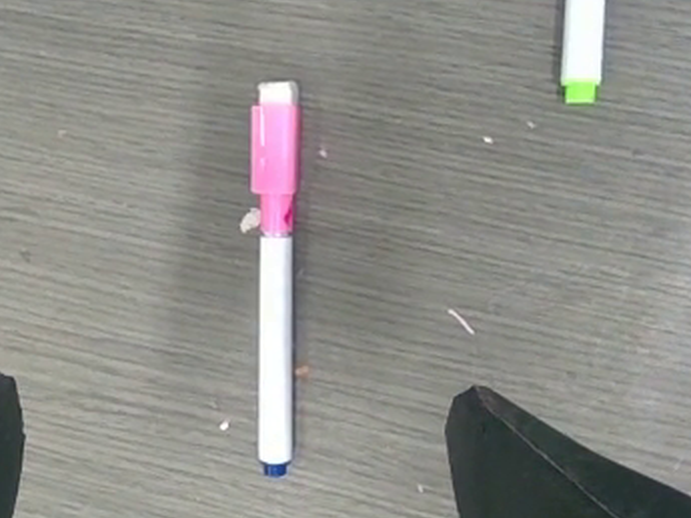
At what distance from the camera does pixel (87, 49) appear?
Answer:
24.7 cm
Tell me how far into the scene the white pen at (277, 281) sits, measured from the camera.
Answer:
24.3 cm
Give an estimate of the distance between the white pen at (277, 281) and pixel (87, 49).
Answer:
8.7 cm
